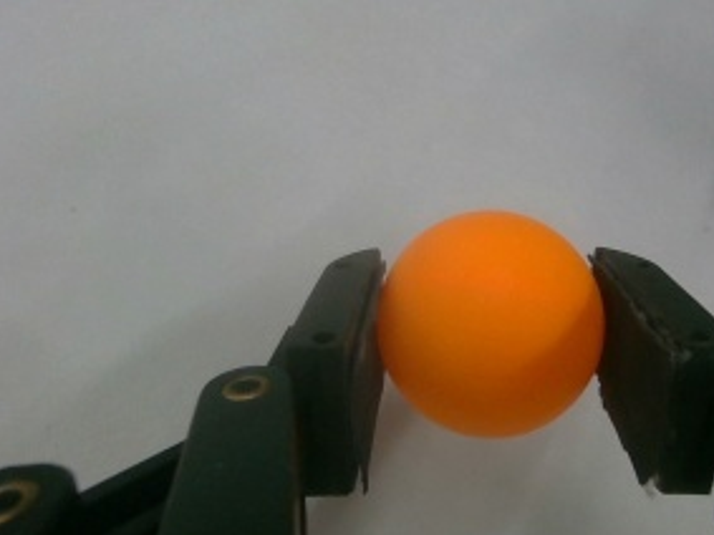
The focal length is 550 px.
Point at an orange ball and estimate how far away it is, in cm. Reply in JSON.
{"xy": [490, 316], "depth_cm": 7.4}
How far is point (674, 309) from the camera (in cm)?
7.0
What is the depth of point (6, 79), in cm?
15.0
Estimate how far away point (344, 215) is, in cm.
15.7
